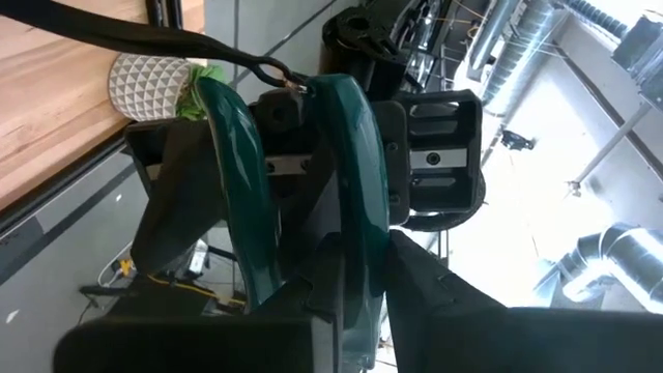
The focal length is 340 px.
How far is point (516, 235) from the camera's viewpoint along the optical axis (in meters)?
3.907

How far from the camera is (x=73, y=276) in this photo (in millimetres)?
1808

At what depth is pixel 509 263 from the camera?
3868 mm

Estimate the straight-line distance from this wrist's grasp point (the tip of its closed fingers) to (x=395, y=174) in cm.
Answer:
5.2

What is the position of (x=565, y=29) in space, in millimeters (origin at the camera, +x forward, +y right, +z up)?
(4200, 2997, 2022)

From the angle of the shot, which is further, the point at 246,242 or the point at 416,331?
the point at 246,242

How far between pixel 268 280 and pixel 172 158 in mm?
75

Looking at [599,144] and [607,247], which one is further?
[599,144]

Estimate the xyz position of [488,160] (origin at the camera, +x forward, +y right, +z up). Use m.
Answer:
(4.934, 2.361, 0.428)

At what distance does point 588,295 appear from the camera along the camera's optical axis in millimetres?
2141

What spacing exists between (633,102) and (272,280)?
12.884 feet

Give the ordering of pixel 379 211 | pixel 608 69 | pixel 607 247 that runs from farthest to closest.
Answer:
pixel 608 69 → pixel 607 247 → pixel 379 211

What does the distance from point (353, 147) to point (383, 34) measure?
214 mm

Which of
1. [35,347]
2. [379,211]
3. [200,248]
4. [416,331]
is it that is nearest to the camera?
[416,331]

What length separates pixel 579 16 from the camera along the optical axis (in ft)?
11.205

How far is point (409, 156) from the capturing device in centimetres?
15.3

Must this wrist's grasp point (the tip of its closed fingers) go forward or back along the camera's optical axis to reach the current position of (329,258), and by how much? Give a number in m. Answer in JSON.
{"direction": "back", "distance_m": 0.027}

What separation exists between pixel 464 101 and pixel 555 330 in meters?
0.134

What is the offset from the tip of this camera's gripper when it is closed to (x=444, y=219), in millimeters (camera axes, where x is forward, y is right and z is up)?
(68, 51, 3)

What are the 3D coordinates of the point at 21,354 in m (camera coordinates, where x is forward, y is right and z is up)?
(1.630, -1.505, -0.812)

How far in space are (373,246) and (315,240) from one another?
23 millimetres

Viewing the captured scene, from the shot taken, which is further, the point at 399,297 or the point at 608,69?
the point at 608,69

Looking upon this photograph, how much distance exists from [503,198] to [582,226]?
136.5cm

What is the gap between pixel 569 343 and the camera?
1.37 inches

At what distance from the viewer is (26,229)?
677 millimetres

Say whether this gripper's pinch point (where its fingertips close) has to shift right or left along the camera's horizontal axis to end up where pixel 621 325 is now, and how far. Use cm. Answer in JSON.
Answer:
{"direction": "right", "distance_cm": 2.0}

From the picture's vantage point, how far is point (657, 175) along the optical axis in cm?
243.4
